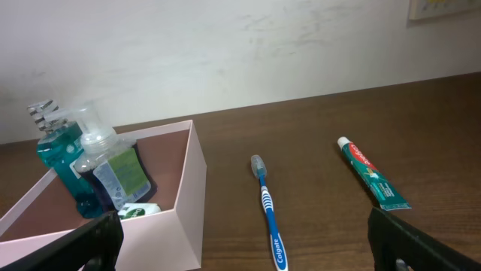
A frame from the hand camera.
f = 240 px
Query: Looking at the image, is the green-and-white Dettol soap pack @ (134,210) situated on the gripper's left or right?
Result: left
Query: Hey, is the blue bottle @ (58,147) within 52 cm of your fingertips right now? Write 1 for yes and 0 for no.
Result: 1
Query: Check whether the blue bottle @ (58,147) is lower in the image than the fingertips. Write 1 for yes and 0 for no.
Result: 0
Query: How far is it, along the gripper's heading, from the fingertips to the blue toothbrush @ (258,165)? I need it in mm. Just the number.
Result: 248
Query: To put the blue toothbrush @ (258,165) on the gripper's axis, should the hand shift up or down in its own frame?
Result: down
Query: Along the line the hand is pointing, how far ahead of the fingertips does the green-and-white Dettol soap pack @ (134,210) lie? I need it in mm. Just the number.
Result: 176
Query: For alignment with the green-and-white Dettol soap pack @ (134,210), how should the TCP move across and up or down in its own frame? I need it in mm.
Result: 138 left, 152 down
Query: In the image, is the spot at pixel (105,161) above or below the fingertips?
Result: above
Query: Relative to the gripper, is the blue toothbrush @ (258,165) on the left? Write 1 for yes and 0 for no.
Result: 0
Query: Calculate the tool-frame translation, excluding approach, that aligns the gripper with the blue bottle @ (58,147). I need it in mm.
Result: 232 left, 72 down
